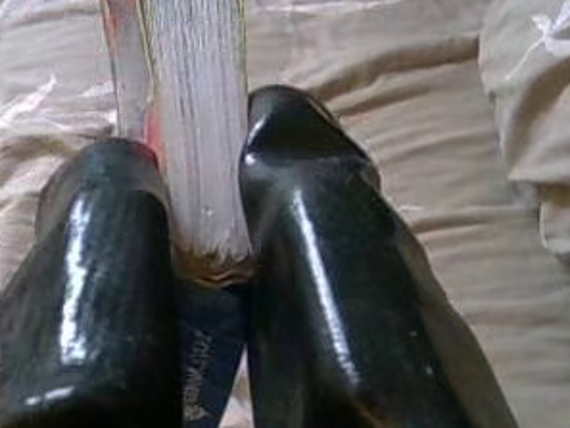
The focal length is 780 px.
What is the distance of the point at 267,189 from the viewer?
76 millimetres

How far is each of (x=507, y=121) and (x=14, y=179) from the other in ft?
1.26

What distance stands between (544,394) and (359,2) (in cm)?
41.1

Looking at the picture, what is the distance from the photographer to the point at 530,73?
0.52m

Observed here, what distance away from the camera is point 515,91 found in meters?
0.54

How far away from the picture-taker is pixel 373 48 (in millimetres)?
678

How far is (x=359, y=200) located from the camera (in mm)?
73

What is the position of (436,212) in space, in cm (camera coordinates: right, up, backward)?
(10.3, 0.0, -55.6)

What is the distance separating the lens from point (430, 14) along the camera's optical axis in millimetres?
701

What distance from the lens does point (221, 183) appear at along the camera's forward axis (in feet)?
0.27

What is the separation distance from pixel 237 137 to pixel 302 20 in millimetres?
661

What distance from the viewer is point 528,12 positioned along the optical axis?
0.55 m

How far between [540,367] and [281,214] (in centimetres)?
42.8

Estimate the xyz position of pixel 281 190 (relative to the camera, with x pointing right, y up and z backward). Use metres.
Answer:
(-0.001, 0.002, -0.075)

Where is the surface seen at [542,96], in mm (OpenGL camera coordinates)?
(160, 73, -515)

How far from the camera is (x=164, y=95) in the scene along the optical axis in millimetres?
84
